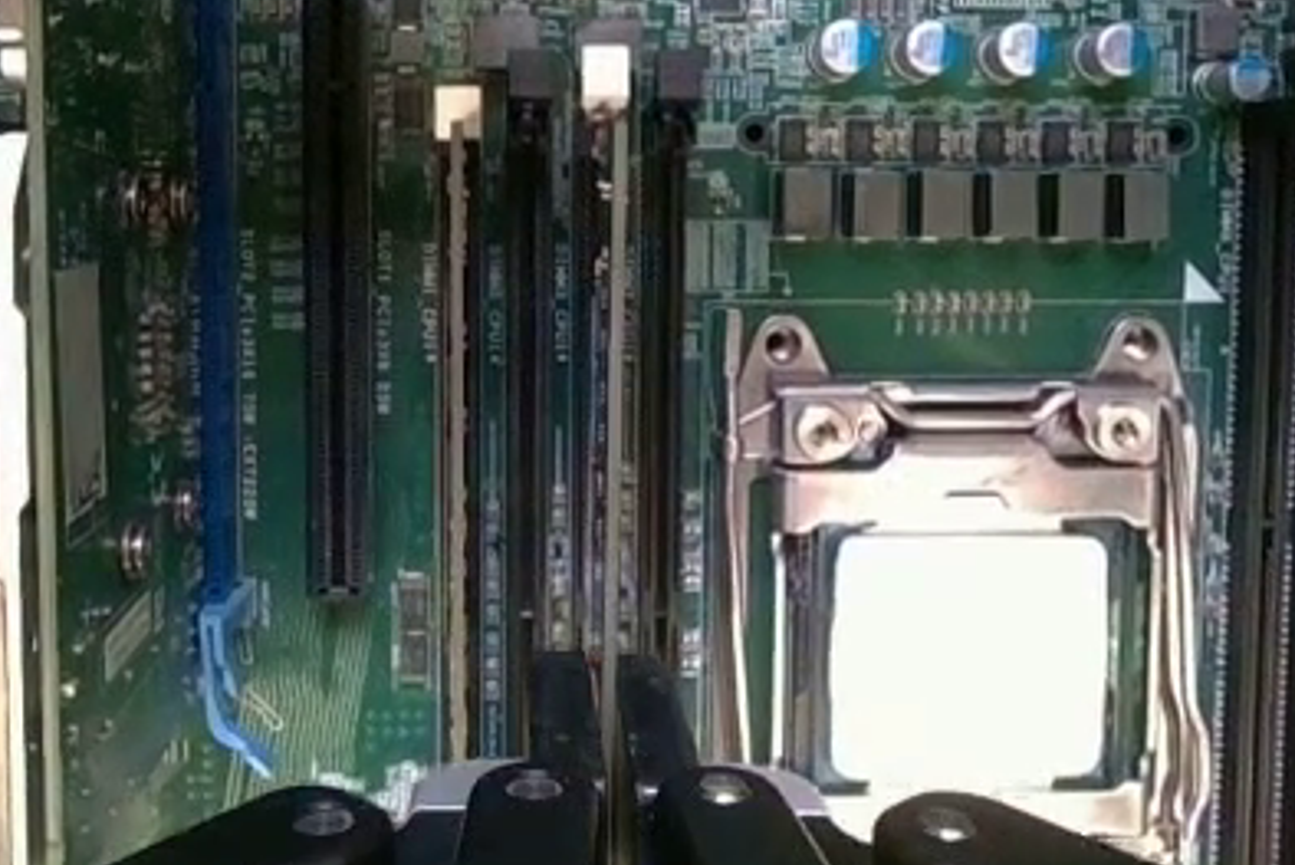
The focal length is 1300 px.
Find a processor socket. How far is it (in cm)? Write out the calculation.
Position in the image: (964, 613)
Endpoints: (773, 588), (1193, 592)
Apparent span = sqrt((1193 - 773)**2 + (592 - 588)**2) = 420 px
Actual span ~ 6.5 cm
Depth = focal length * actual span / apparent span = 1300 * 6.5 / 420 = 20.1 cm
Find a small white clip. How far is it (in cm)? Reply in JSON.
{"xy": [603, 83], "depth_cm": 17.7}
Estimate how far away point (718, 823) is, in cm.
10.4
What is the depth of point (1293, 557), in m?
0.203
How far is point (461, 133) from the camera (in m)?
0.167
